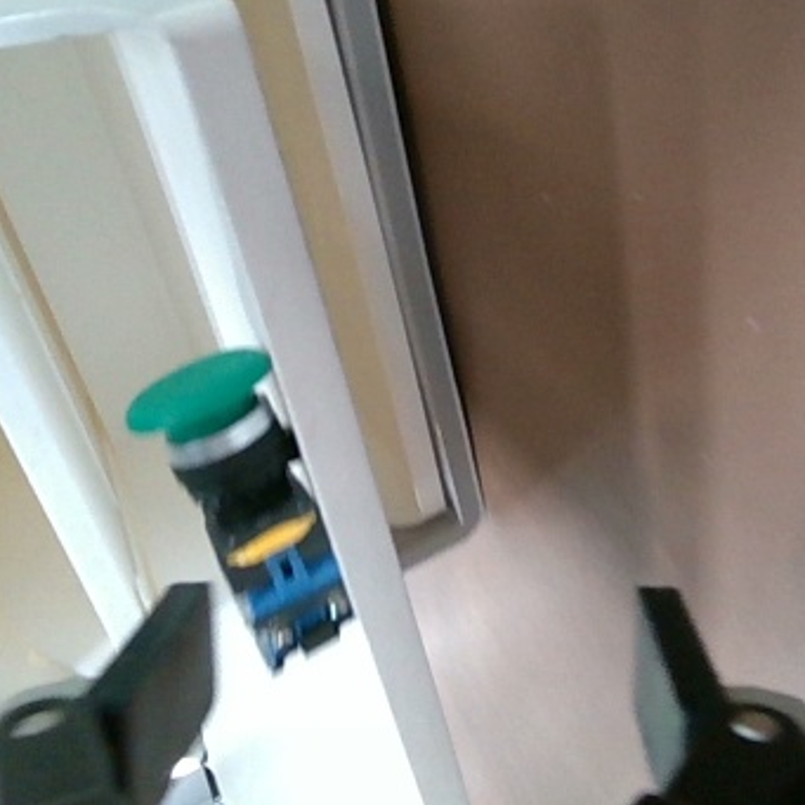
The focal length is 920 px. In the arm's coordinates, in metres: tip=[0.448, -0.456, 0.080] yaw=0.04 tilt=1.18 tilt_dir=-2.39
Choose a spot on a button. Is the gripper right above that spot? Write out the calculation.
Button: at (227, 452)
Spot straight below the gripper: (780, 463)
Offset right in the image ≈ -0.091 m
Offset up in the image ≈ -0.033 m
Image right, in the arm's axes = (cos(yaw), sin(yaw)) = (cos(0.04), sin(0.04)) = (0.999, 0.040)
Image up, in the arm's axes = (-sin(yaw), cos(yaw)) = (-0.040, 0.999)
Move = offset right × image right + offset up × image up = -0.091 × (0.999, 0.040) + (-0.033) × (-0.040, 0.999) = (-0.090, -0.037) m
Goal = tip + move = (0.448, -0.456) + (-0.090, -0.037) = (0.358, -0.493) m
Length of the move = √((-0.090)² + (-0.037)²) = 0.097 m
Lined up (within 0.02 m)? 0.097 ≥ 0.02, so no
